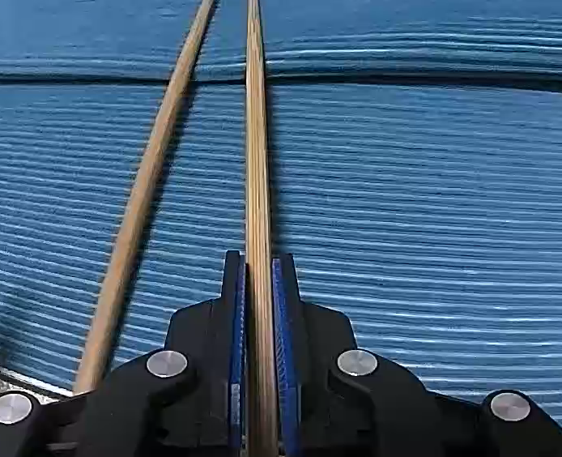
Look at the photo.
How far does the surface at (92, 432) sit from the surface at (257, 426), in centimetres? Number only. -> 4.4
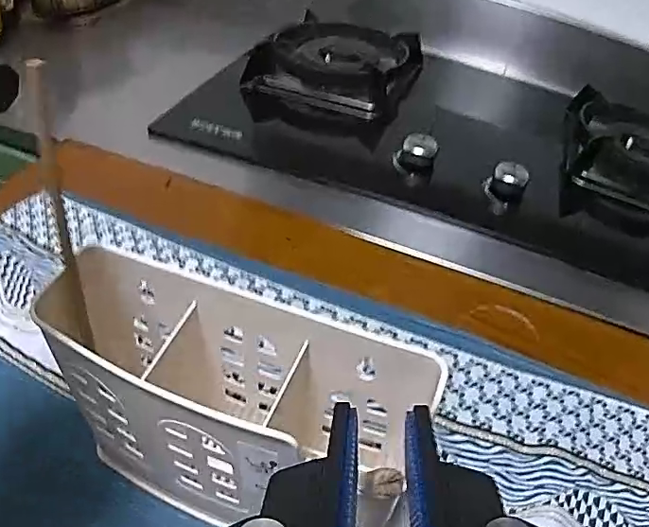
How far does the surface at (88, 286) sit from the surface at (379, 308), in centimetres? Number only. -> 25.2
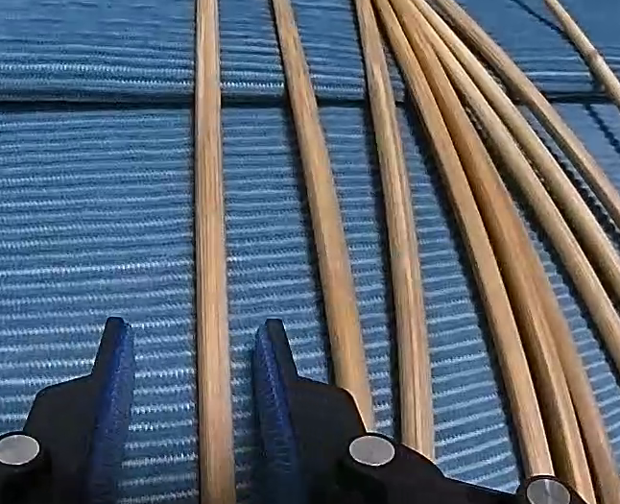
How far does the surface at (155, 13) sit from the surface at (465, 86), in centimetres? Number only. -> 10.9
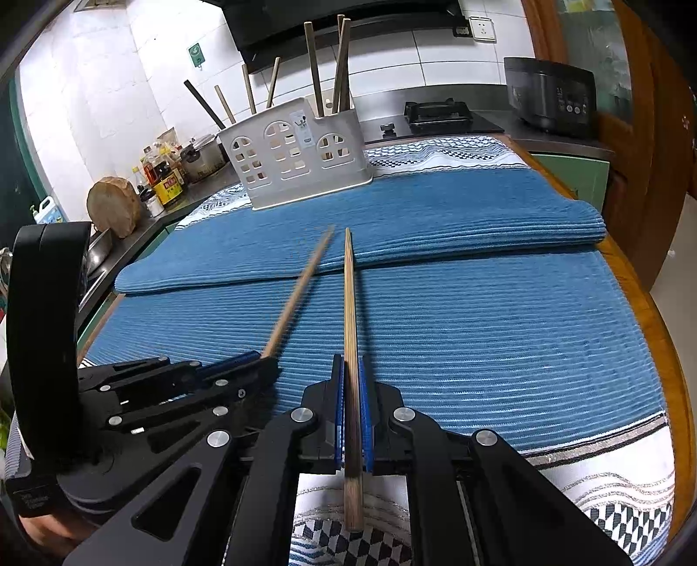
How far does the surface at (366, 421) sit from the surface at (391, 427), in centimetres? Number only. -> 0.8
